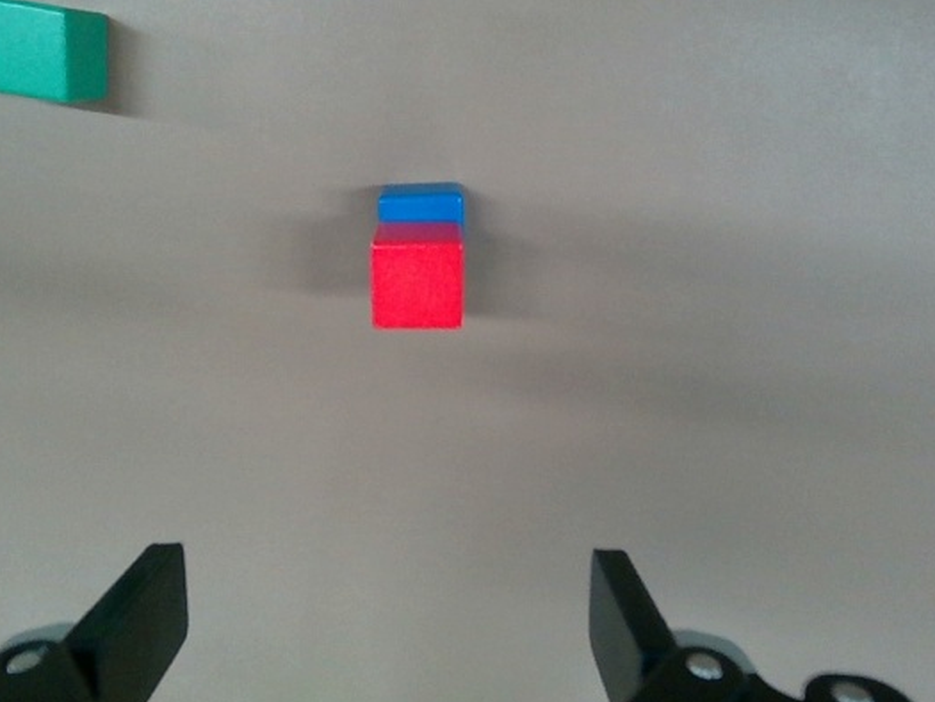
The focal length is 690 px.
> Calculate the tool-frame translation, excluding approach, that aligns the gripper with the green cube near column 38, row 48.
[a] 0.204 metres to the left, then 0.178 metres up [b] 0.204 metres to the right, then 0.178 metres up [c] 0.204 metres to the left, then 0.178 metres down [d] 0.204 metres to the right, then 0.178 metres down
[a]
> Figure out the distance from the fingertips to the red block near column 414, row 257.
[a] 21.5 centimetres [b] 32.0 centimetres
[a]
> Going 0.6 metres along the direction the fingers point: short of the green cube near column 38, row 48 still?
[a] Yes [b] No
[b]
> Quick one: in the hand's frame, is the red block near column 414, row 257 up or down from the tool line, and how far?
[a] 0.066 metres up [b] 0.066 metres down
[a]
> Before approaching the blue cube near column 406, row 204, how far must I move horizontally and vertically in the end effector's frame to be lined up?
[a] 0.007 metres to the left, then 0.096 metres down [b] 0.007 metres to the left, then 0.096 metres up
[b]
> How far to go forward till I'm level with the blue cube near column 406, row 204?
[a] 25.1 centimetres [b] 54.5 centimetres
[a]
